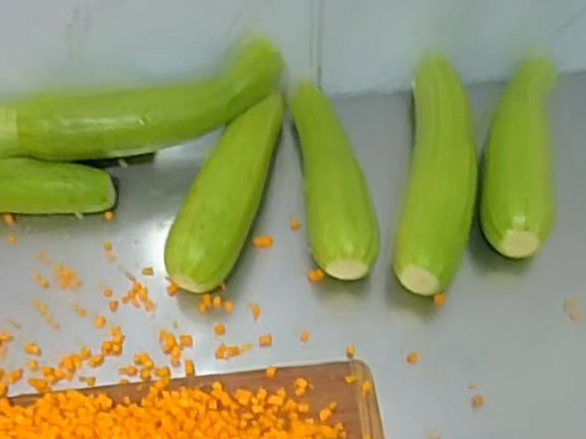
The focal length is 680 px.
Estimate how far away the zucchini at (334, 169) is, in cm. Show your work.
Opposite edges: (315, 84), (348, 281)
Real span ≈ 19.8 cm
Apparent span = √((348 − 315)² + (281 − 84)²) = 200 px
Distance = focal length × real span / apparent span = 680 × 19.8 / 200 = 67.3 cm
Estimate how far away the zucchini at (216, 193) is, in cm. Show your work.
Opposite edges: (279, 92), (181, 288)
Real span ≈ 22.3 cm
Apparent span = √((279 − 181)² + (288 − 92)²) = 219 px
Distance = focal length × real span / apparent span = 680 × 22.3 / 219 = 69.2 cm
